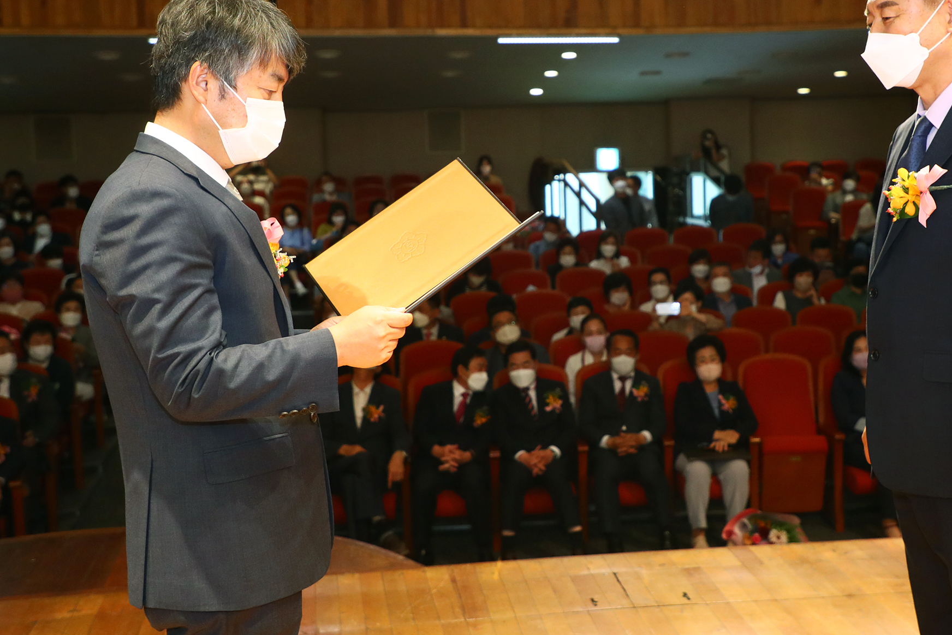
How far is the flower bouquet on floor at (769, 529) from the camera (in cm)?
408.2
